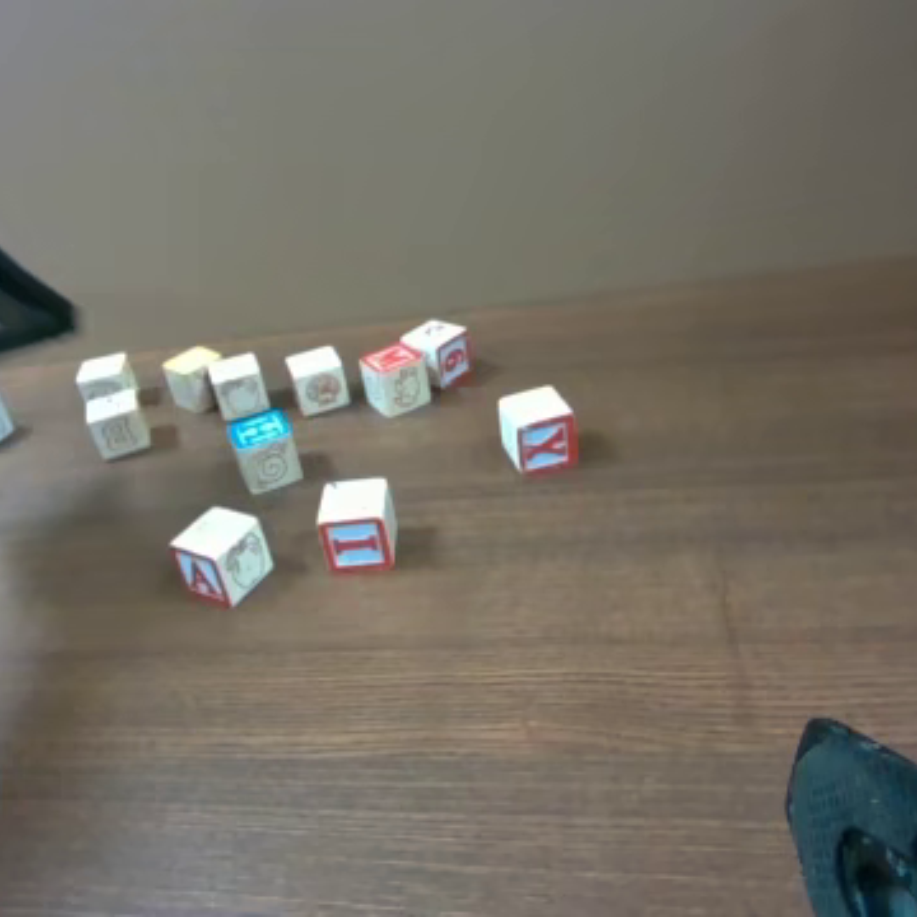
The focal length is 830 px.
[request] Is the target, the cat cube at pixel 538,419, left or right of where the fingers are?
[reply] Right.
[request] Tool tip moves 60 cm along its heading. Still short of the cat cube at pixel 538,419 afterwards?
[reply] No.
